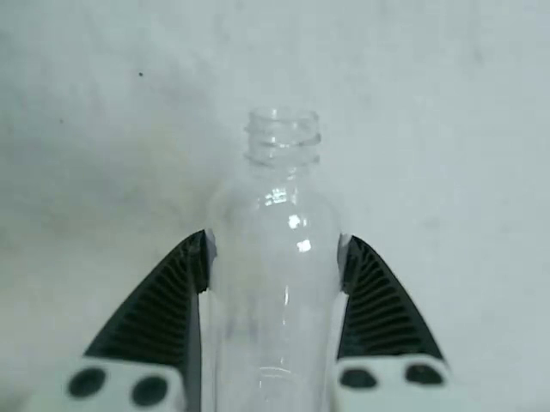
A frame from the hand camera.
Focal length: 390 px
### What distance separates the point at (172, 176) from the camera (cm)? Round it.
Looking through the camera, the point at (172, 176) is about 16 centimeters away.

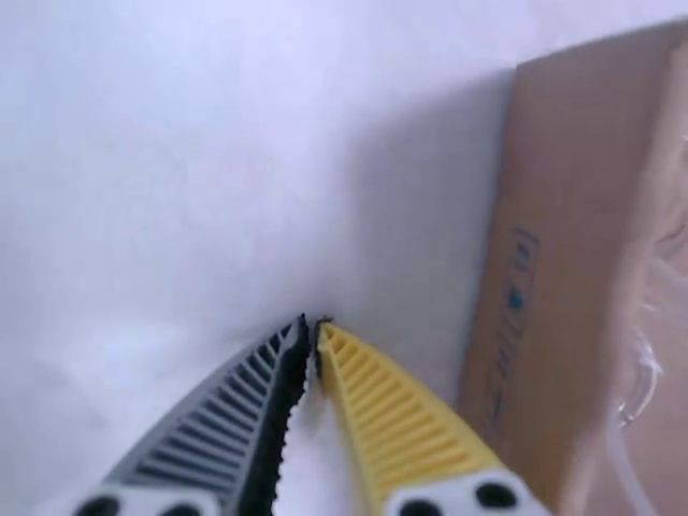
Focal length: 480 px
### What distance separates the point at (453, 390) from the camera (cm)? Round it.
Looking through the camera, the point at (453, 390) is about 15 centimeters away.

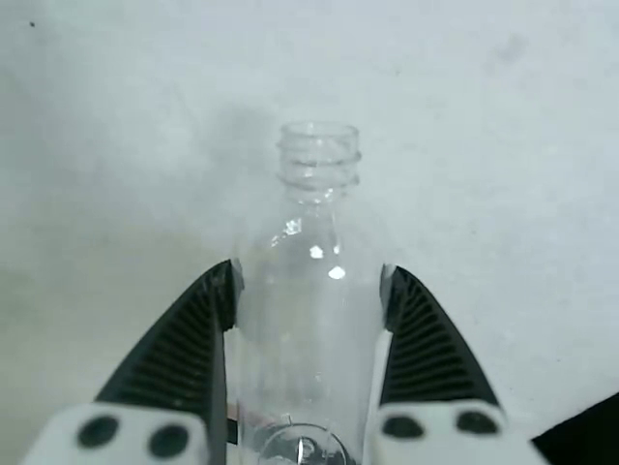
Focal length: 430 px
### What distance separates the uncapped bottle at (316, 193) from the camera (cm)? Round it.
Looking through the camera, the uncapped bottle at (316, 193) is about 15 centimeters away.

